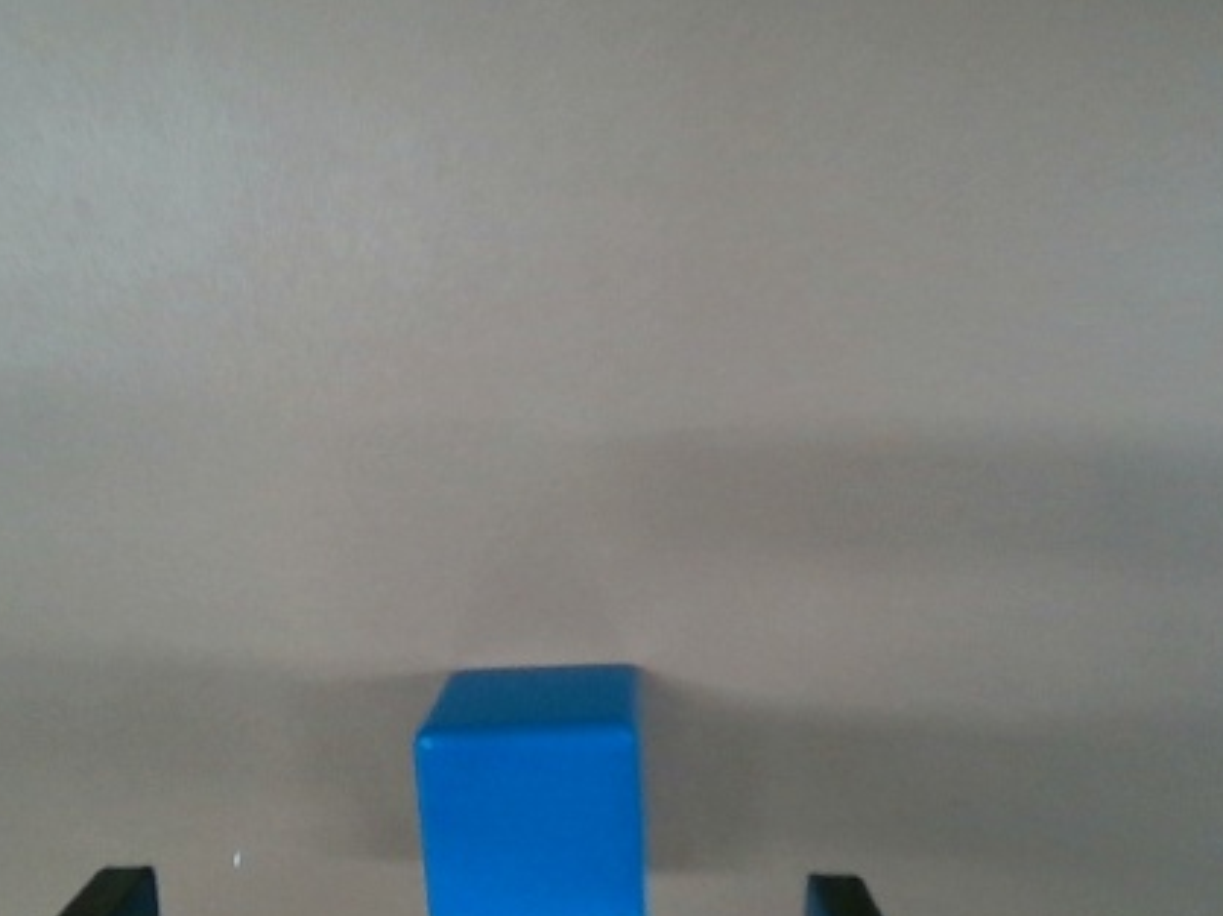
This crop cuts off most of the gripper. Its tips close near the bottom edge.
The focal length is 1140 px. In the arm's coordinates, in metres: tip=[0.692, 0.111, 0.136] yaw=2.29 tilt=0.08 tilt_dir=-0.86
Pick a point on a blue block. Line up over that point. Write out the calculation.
Blue block: pixel (533, 809)
Going straight down, the gripper lands at: (553, 693)
Gap right in the image: about -0.003 m
Gap up in the image: about -0.022 m
Image right, in the arm's axes = (cos(yaw), sin(yaw)) = (cos(2.29), sin(2.29)) = (-0.659, 0.752)
Image up, in the arm's axes = (-sin(yaw), cos(yaw)) = (-0.752, -0.659)
Move = gap right * image right + gap up * image up = -0.003 * (-0.659, 0.752) + (-0.022) * (-0.752, -0.659) = (0.019, 0.012) m
Target = tip + move = (0.692, 0.111) + (0.019, 0.012) = (0.711, 0.123) m
Length of the move = sqrt(0.019^2 + 0.012^2) = 0.022 m
Lined up already (within 0.02 m)? 0.022 >= 0.02, so no
